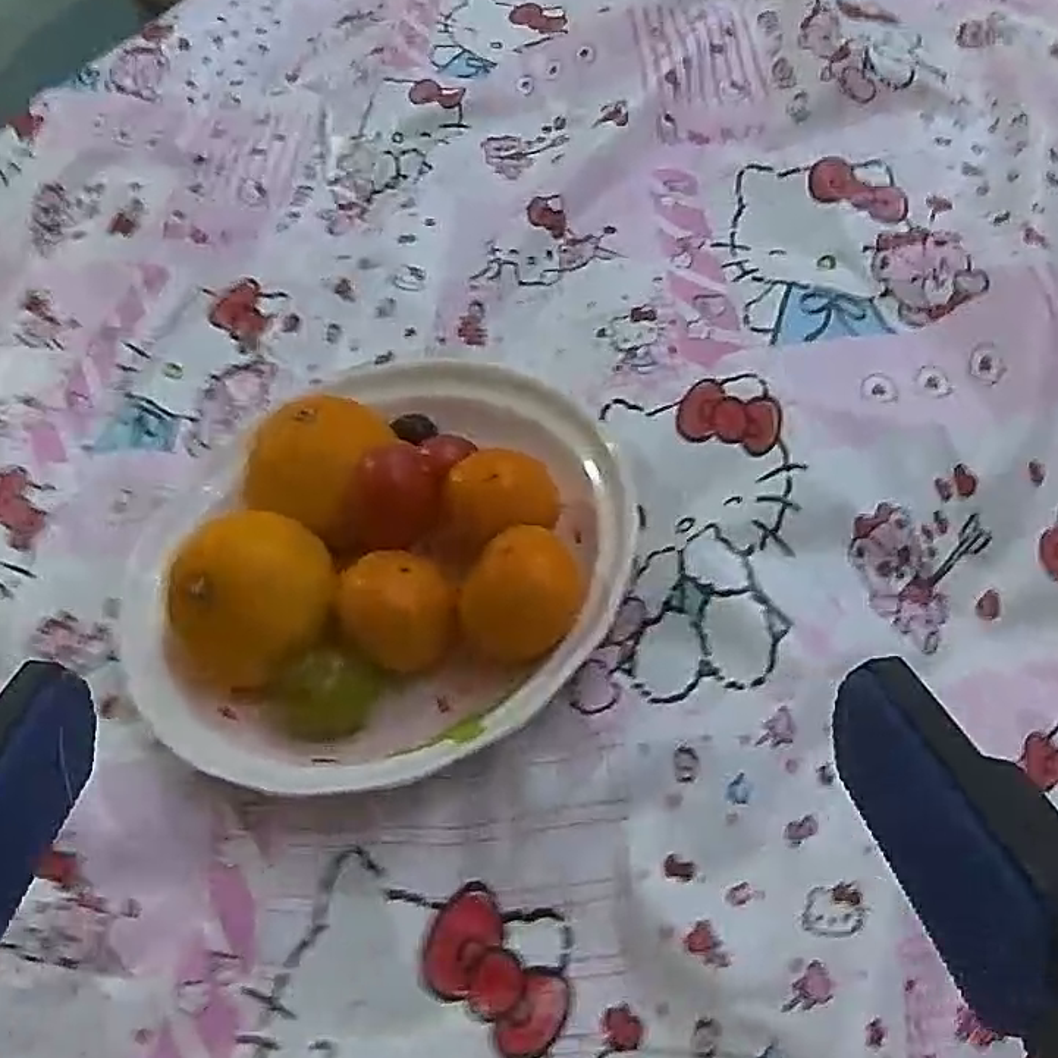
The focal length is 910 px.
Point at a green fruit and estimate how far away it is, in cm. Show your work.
Pixel: (323, 696)
Edges: (281, 672), (369, 716)
Span in the image = sqrt((369 - 281)^2 + (716 - 672)^2) = 98 px
Actual span ≈ 3.3 cm
Distance from the camera = focal length * actual span / span in the image = 910 * 3.3 / 98 = 30.6 cm
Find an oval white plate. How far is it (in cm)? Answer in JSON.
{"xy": [225, 743], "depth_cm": 28.4}
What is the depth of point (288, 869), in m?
0.26
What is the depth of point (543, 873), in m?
0.24
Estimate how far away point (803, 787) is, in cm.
22.9
